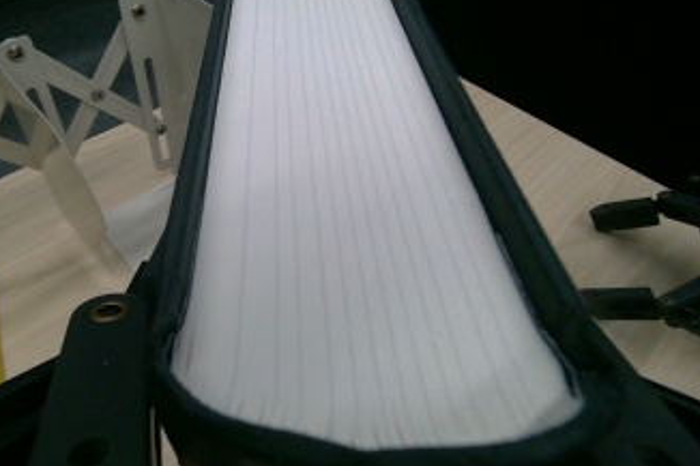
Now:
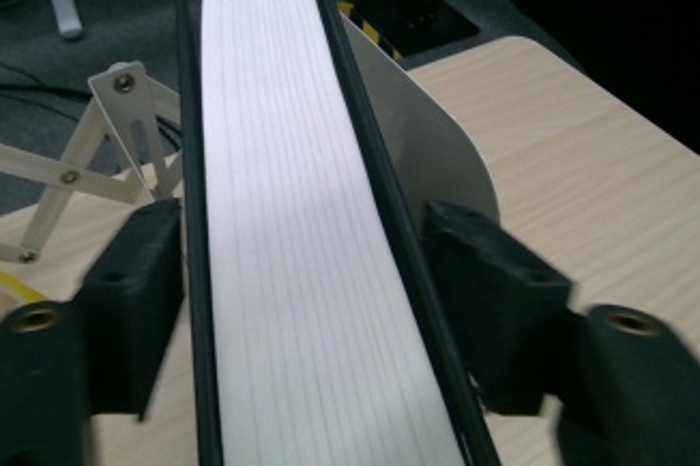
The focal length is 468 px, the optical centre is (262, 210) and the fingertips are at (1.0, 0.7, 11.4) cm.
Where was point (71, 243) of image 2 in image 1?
out of view
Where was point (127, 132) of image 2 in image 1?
[26, 96]
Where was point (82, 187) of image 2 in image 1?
out of view
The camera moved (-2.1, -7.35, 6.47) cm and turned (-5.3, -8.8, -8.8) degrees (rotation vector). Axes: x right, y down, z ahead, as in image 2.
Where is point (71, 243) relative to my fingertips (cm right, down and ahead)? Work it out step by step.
Same point in image 1: out of view, so can't triangulate
Depth ≈ 32.4 cm
Right of the camera = (x - centre x) * depth / focal length = (71 - 262) * 32.4 / 468 = -13.2 cm
Down from the camera = (y - centre y) * depth / focal length = (243 - 210) * 32.4 / 468 = 2.3 cm
Offset = (right, down, depth) - fingertips = (-13.2, 2.3, 32.4) - (1.0, 0.7, 11.4) = (-14.2, 1.6, 21.0) cm
Between the fingers? no
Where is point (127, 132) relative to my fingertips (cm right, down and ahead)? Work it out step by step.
Same point in image 1: (26, 96)
Lens distortion: small
Without the rotation = (26, 96) rotated by (5.3, 8.8, 8.8) degrees = (127, 29)
Parallax in y = 29 - 132 = -103 px
Pixels from centre = 29 - 210 = -181 px
Depth = (focal length * move down - pixels from centre * move ahead) / parallax = (468 * (-7.35) - (-181) * 6.47) / (-103) = (-3439.8 - (-1171.07)) / (-103) = -2268.73 / (-103) = 22.0 cm
Right of the camera = (x - centre x) * depth / focal length = (127 - 262) * 22.0 / 468 = -6.3 cm
Down from the camera = (y - centre y) * depth / focal length = (132 - 210) * 22.0 / 468 = -3.7 cm
Offset = (right, down, depth) - fingertips = (-6.3, -3.7, 22.0) - (1.0, 0.7, 11.4) = (-7.3, -4.4, 10.6) cm
Between the fingers? no
